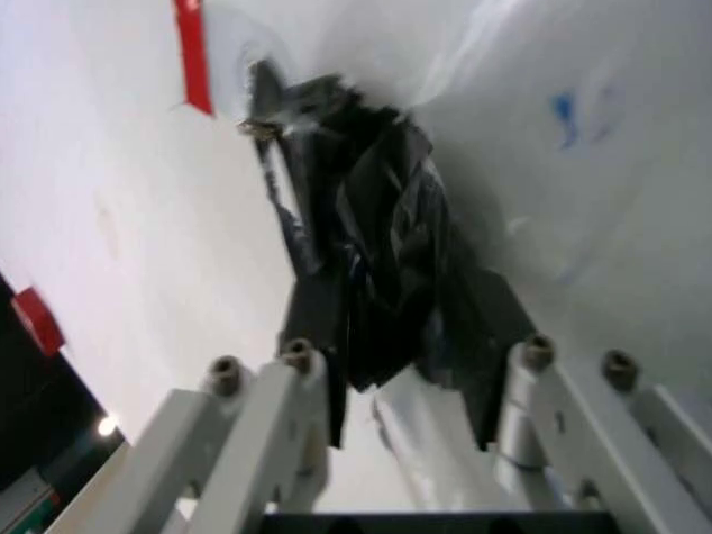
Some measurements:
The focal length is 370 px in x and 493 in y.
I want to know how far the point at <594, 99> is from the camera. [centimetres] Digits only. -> 10.0
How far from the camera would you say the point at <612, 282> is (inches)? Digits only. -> 4.5
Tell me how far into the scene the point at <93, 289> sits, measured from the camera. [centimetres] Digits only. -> 49.5
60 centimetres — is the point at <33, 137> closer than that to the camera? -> yes
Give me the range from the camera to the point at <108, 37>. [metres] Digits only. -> 0.239
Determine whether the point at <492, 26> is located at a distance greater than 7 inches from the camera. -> no
